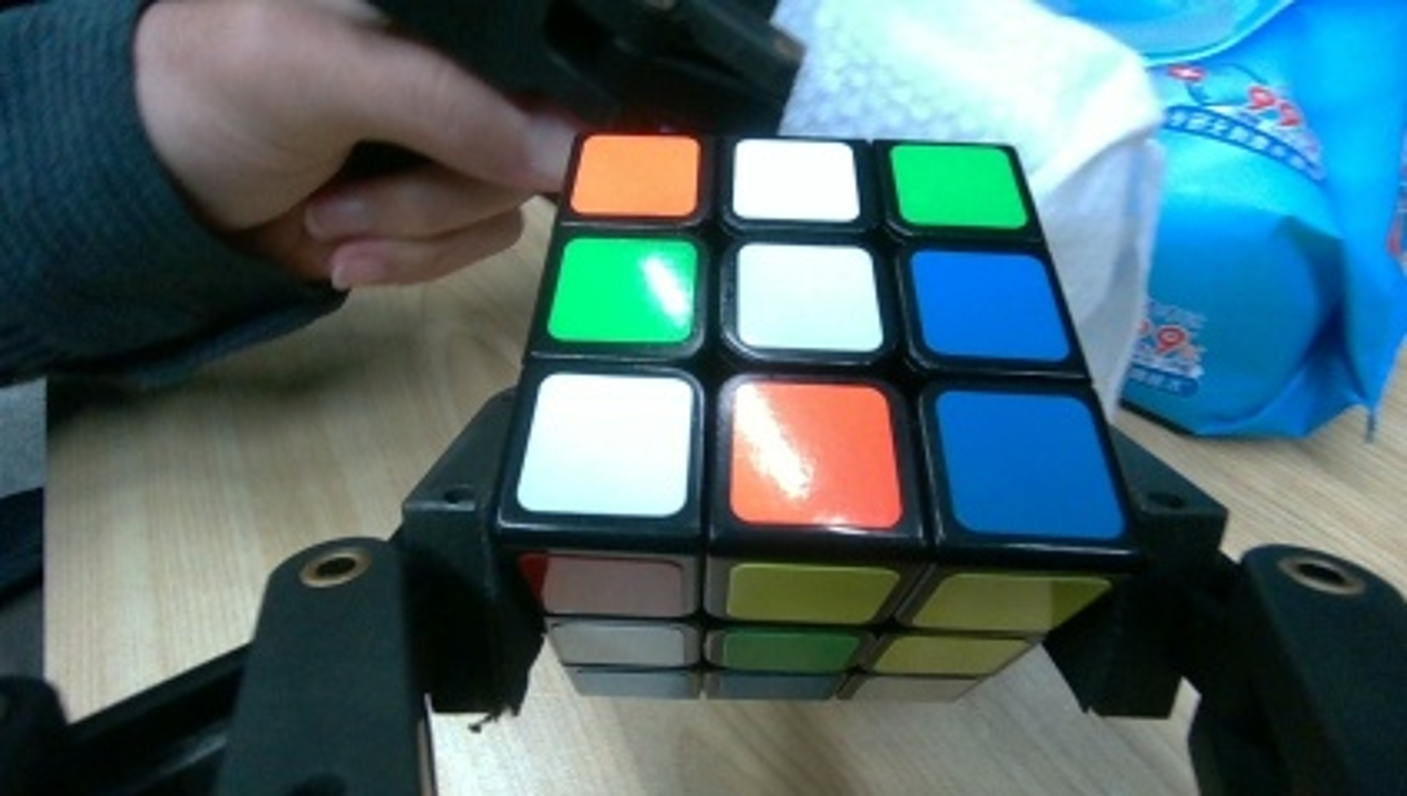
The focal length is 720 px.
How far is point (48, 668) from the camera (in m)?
0.18
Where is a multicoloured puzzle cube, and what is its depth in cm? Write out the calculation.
Location: (814, 502)
Endpoints: (516, 417), (1100, 417)
Size in the image = 1100 - 516 = 584 px
Physical size ≈ 4.9 cm
Depth = focal length * physical size / size in the image = 720 * 4.9 / 584 = 6.0 cm
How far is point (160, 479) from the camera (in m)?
0.21
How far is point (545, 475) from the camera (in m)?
0.06
